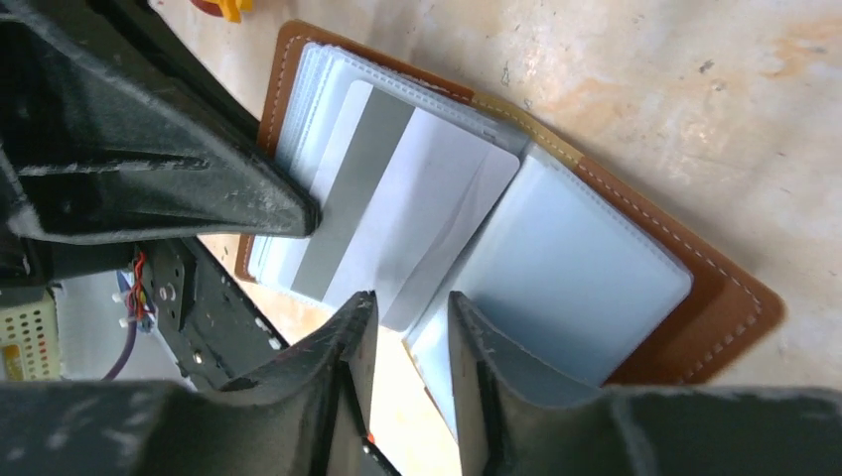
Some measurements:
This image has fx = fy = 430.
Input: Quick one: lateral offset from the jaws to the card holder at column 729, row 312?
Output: Right: 3.1 inches
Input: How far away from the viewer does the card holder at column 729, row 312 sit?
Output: Approx. 4.0 inches
